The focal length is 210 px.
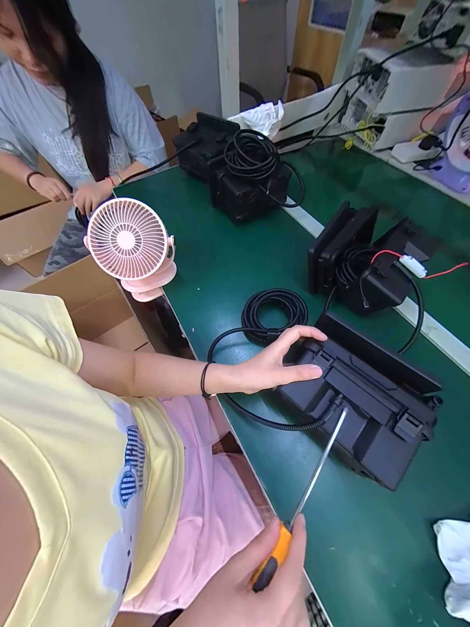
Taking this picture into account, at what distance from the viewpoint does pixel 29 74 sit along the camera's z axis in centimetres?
60.8

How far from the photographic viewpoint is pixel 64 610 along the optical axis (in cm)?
15.0

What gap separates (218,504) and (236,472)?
0.070 m

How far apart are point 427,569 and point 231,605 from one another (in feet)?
0.873

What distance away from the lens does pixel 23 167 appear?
75.4cm

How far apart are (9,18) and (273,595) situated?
3.551 ft

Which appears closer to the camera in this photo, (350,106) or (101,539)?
(101,539)

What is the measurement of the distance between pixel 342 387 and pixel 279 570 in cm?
19.2

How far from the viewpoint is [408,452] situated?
0.809ft

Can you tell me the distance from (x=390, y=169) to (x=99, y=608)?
3.695ft

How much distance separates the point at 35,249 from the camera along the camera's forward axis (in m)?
1.257

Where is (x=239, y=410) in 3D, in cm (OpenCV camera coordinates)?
(0.8, 17.0, 37.0)

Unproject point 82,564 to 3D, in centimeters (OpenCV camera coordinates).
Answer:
(-11.9, 19.6, 16.5)

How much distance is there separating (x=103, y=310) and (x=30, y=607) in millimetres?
1140

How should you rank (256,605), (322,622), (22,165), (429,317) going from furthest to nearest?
(22,165) > (322,622) > (429,317) > (256,605)

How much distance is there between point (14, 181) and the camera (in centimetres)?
103.2

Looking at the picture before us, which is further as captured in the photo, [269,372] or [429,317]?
[429,317]

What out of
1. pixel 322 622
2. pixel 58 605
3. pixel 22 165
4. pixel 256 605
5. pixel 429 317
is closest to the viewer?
pixel 58 605

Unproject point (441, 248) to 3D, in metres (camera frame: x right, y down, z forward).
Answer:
(0.673, -0.211, 0.687)

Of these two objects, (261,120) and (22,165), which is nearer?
(261,120)

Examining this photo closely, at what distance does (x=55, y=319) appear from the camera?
0.261 meters

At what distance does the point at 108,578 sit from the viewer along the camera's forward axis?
180mm

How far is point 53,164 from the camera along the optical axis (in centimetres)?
75.5
